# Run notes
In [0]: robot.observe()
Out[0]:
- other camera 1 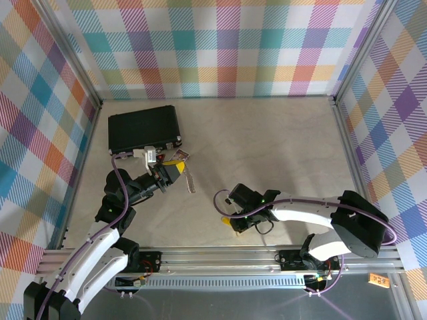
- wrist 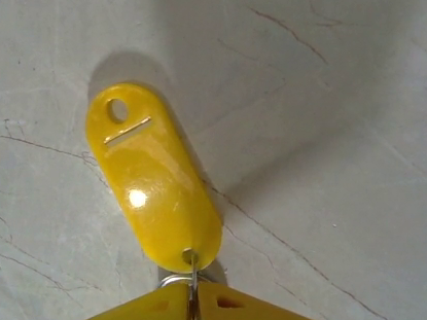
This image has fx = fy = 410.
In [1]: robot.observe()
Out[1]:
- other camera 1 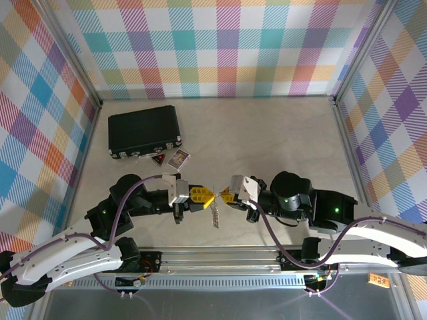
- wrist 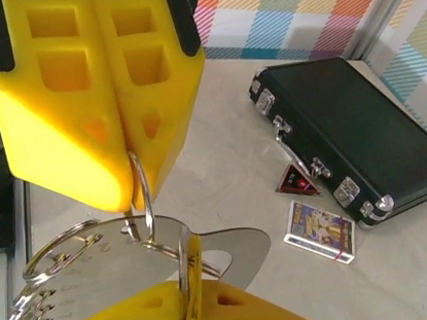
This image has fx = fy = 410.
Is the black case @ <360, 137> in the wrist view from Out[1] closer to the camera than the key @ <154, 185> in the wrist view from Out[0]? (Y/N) N
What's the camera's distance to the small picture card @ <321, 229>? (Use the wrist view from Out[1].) 522 millimetres
